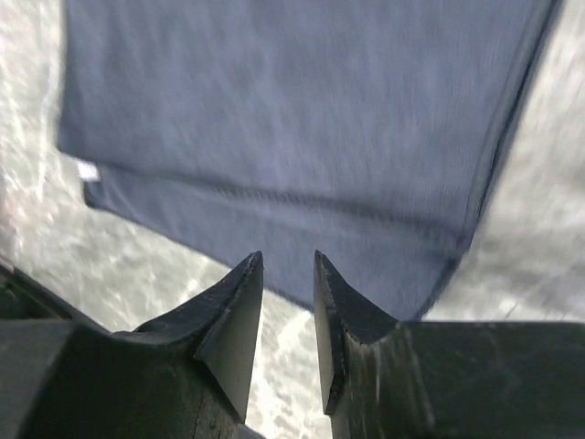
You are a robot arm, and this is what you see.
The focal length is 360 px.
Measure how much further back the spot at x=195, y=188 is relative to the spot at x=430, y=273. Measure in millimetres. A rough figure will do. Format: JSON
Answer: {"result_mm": 56}
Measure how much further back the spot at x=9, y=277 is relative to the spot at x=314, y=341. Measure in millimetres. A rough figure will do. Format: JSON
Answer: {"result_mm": 203}
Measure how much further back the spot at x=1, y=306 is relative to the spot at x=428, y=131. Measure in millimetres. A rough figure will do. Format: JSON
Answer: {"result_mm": 247}
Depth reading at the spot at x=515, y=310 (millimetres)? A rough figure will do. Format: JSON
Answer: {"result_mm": 167}
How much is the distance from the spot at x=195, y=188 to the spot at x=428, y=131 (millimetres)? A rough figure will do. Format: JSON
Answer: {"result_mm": 149}
